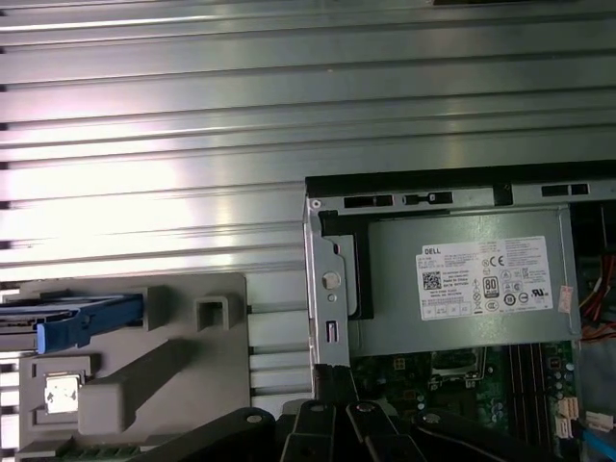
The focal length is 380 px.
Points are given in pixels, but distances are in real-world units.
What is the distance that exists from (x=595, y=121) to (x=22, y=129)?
58.6 cm

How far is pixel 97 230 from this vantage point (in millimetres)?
374

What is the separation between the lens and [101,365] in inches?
14.16

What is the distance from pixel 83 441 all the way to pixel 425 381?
0.326 m

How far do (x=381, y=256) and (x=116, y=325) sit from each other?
0.692 ft

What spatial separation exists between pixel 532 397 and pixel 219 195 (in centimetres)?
35.3

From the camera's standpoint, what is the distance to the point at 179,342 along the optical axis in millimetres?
363

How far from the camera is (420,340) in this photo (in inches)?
8.49

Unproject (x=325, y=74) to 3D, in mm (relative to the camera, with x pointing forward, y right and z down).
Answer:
(388, 18, -165)

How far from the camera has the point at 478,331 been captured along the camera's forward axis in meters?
0.216

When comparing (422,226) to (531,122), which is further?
(531,122)

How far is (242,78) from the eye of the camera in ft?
1.266

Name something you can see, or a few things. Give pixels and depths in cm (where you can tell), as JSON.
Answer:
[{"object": "grey fixture", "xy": [173, 384]}, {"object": "disk", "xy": [87, 319], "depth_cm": 24.3}]

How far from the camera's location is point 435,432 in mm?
99

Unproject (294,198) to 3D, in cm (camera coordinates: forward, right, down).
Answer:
(37.9, -1.4, -3.7)

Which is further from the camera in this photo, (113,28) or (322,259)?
(113,28)

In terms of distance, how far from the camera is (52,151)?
1.242 ft
